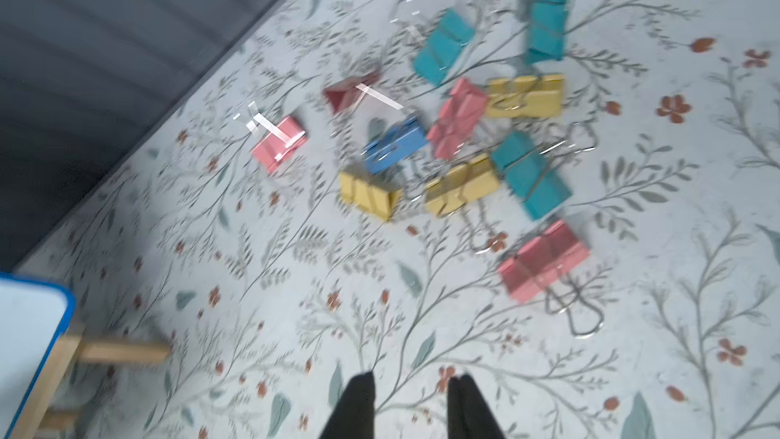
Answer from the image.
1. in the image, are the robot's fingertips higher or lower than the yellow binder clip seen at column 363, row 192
lower
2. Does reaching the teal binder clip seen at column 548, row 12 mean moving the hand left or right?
right
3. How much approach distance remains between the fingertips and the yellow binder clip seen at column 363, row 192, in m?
0.192
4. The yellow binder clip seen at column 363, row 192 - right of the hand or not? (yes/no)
no
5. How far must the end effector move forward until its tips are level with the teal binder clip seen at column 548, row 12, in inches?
8.5
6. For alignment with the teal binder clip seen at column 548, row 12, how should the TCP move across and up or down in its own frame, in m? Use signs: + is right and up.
[0.091, 0.074]
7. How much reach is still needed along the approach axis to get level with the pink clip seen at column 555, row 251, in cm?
11.6
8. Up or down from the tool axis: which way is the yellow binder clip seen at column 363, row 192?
down
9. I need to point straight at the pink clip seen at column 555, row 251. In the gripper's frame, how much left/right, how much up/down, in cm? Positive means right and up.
[8.2, -4.2]
